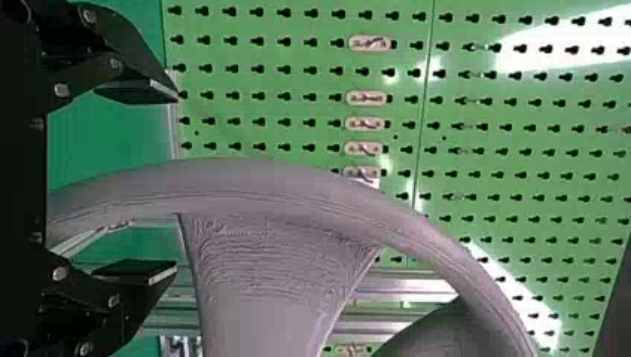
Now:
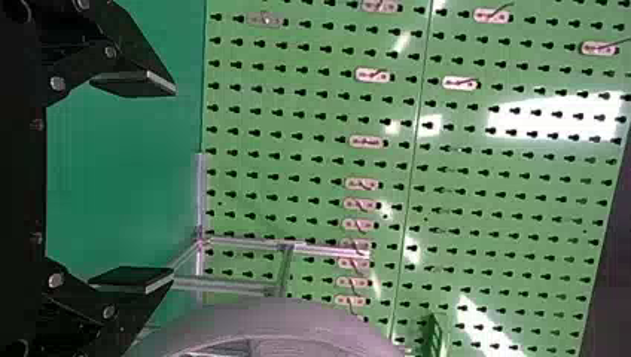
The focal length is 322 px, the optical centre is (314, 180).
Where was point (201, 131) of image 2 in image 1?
[164, 43]
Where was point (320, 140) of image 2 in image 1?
[313, 45]
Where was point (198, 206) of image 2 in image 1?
[171, 137]
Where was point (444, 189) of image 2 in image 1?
[466, 99]
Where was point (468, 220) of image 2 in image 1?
[494, 137]
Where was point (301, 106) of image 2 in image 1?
[286, 1]
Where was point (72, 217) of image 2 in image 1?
out of view
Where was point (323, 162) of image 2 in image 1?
[318, 74]
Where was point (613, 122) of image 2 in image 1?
out of view
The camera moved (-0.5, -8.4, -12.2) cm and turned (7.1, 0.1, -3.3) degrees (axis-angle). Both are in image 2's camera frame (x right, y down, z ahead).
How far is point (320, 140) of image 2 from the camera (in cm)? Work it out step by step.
Match in image 1: (313, 45)
Lens distortion: small
Without the rotation = (313, 45) rotated by (-7.1, -0.1, 3.3) degrees = (319, 90)
Disparity in y = 90 - 140 = -50 px
Pixels from centre = 90 - 180 = -90 px
Depth = (focal length * move down - pixels from centre * move ahead) / disparity = (322 * (-8.4) - (-90) * (-12.2)) / (-50) = (-2704.8 - 1098) / (-50) = -3802.8 / (-50) = 76.1 cm
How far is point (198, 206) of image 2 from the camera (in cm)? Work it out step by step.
Match in image 1: (171, 137)
Lens distortion: small
Without the rotation = (171, 137) rotated by (-7.1, -0.1, 3.3) degrees = (173, 169)
Disparity in y = 169 - 206 = -37 px
Pixels from centre = 169 - 180 = -11 px
Depth = (focal length * move down - pixels from centre * move ahead) / disparity = (322 * (-8.4) - (-11) * (-12.2)) / (-37) = (-2704.8 - 134.2) / (-37) = -2839 / (-37) = 76.7 cm
